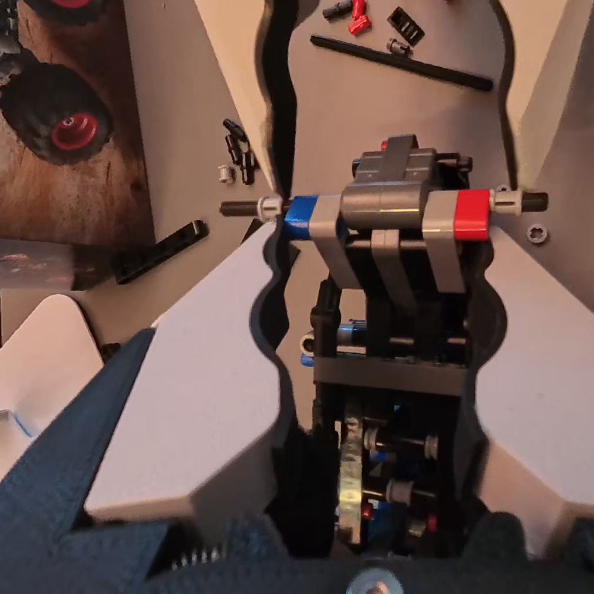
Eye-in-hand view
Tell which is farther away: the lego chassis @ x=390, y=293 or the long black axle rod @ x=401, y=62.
The long black axle rod.
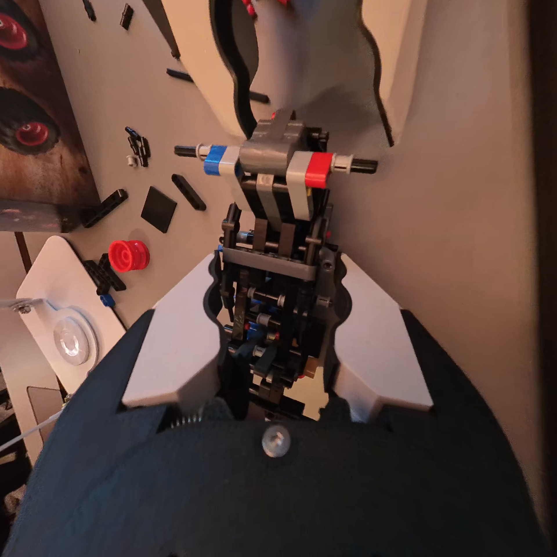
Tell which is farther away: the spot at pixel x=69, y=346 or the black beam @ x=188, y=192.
The spot at pixel x=69, y=346.
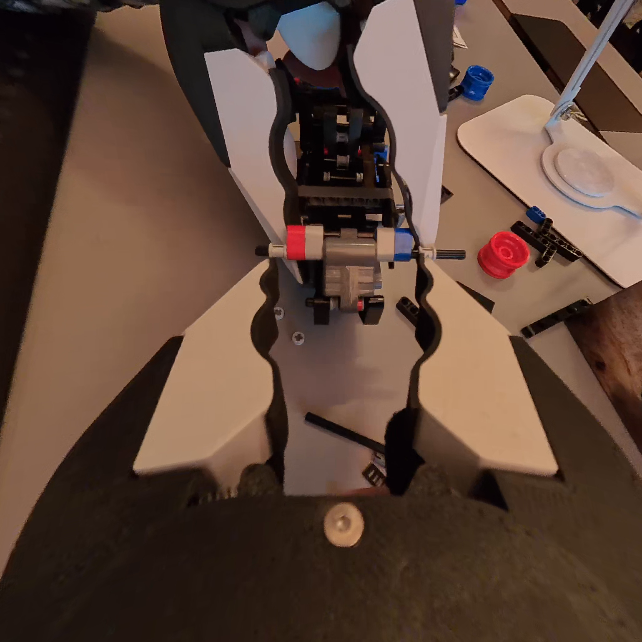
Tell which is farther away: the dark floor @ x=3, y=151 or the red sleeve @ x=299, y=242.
The dark floor.
